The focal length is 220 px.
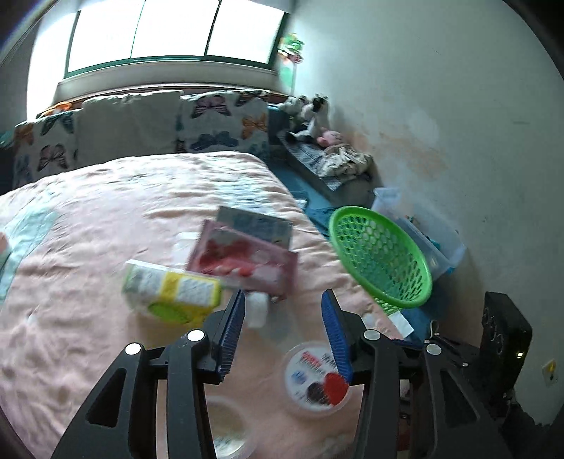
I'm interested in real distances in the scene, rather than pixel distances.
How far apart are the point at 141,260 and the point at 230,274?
0.140 m

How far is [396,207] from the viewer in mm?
958

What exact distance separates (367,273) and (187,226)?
0.485 m

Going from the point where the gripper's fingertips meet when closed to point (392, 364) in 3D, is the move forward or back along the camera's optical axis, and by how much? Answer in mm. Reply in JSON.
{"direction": "back", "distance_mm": 71}

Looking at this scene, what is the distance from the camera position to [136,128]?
0.793 m

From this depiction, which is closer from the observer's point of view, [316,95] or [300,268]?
[300,268]

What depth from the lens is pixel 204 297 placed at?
192mm

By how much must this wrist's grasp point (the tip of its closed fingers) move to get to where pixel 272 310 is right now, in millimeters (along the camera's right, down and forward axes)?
(-11, 53, 131)

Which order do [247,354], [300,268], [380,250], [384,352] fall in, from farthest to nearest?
[380,250], [300,268], [247,354], [384,352]

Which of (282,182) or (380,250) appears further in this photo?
(282,182)

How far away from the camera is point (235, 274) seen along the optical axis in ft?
0.762

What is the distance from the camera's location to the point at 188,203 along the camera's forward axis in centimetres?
36.8

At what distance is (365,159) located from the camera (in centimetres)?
107.4

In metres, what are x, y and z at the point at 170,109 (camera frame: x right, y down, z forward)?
(-0.566, -0.662, 0.853)

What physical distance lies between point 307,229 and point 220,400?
1.020 feet

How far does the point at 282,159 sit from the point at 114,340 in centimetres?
141.0

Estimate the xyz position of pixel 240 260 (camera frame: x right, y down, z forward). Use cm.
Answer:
(-4.6, 2.3, 24.7)

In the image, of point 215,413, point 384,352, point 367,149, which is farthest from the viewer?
point 367,149

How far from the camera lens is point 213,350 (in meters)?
0.074

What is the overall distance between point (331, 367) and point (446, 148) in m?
1.021

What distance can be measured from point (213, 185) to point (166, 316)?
12.12 inches

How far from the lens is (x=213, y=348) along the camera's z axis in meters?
0.075

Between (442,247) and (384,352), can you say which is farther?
(442,247)

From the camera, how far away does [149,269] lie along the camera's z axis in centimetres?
19.2

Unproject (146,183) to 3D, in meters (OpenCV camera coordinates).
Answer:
(-0.285, -0.121, 0.384)

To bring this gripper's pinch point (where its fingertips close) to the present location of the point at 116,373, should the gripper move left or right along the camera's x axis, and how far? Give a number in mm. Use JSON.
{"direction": "left", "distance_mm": 59}

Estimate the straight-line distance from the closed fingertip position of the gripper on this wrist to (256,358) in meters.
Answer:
0.125
